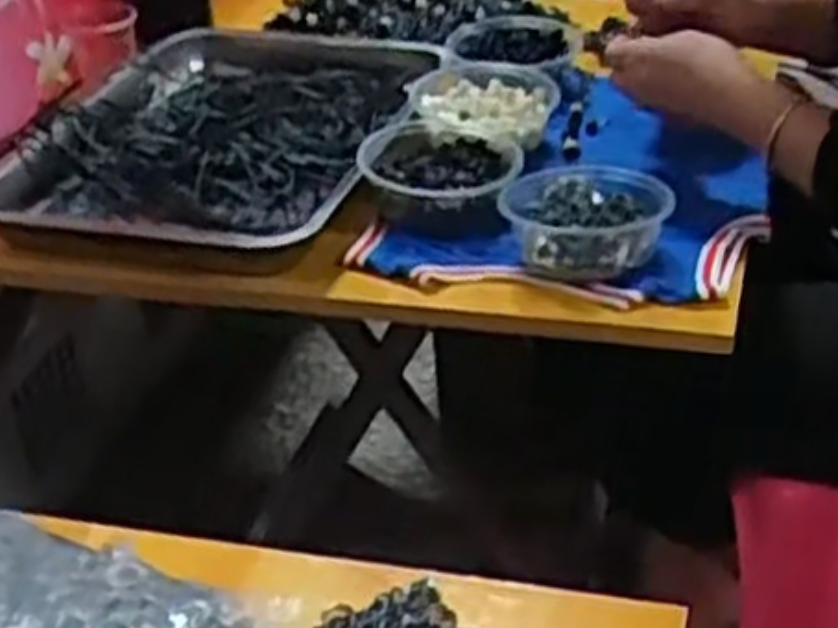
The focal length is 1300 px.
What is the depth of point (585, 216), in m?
0.84
